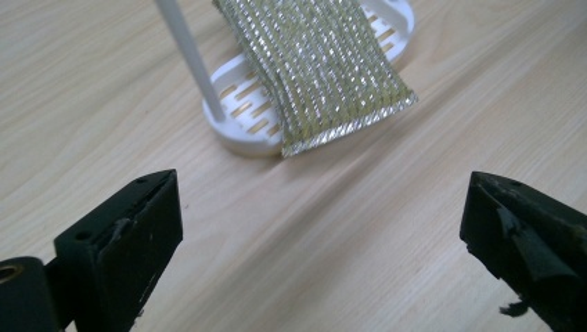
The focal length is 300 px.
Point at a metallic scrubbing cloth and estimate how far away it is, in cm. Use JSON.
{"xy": [335, 86], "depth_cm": 18.0}
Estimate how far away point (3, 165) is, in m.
0.203
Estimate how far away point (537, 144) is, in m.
0.209
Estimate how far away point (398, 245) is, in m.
0.186
